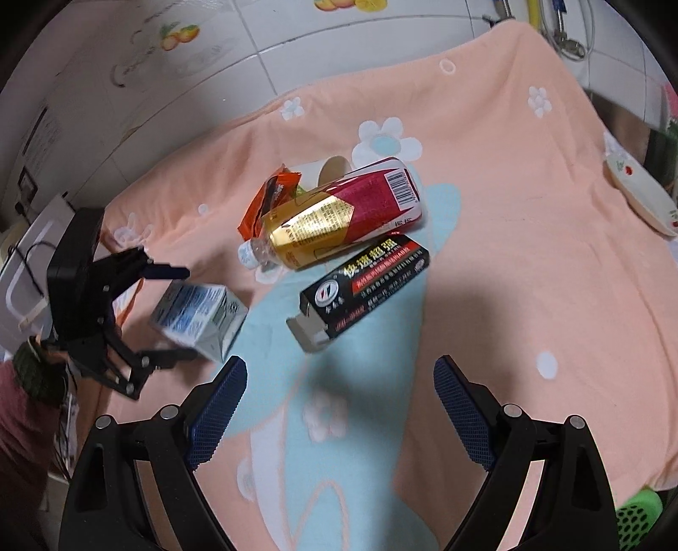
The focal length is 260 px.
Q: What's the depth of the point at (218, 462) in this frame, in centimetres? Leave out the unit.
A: 16.7
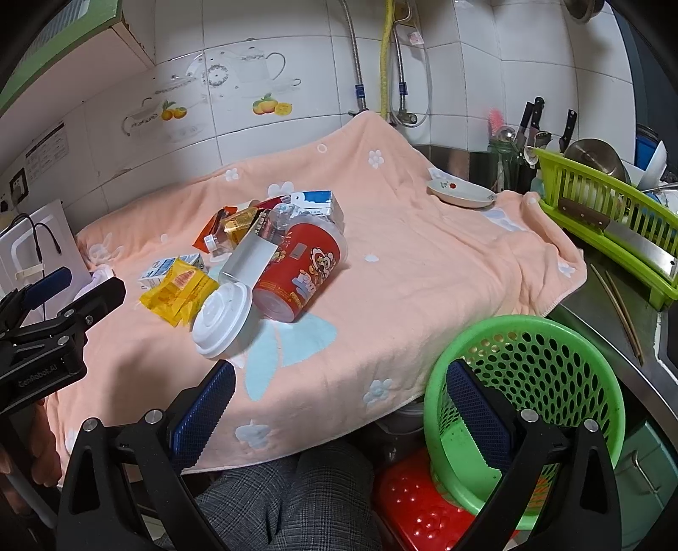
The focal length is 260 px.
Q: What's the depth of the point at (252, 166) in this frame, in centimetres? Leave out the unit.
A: 55.4
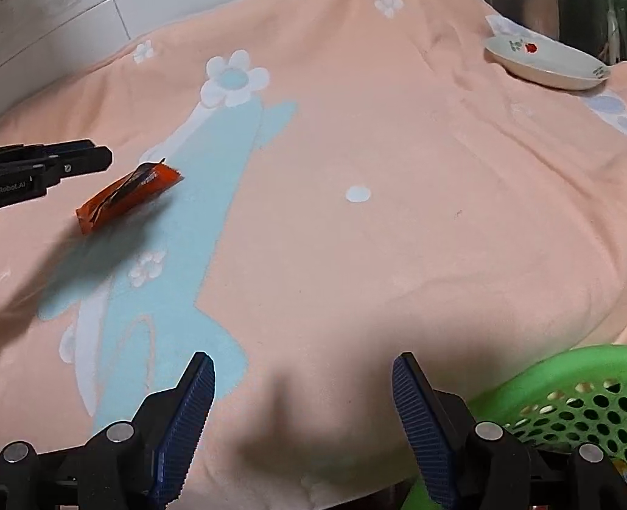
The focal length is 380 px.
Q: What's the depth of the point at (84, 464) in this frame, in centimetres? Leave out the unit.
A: 5.8
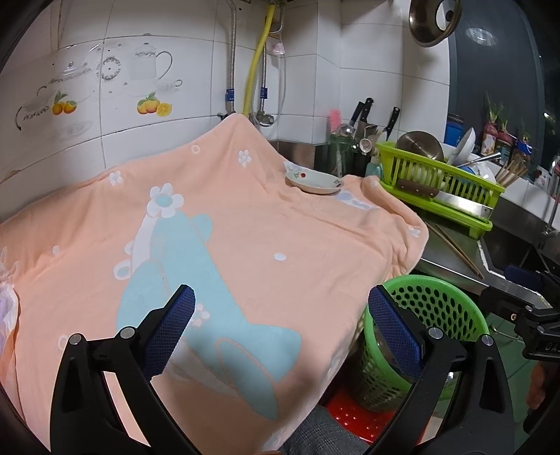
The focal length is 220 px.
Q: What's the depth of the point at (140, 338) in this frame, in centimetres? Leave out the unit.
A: 6.3
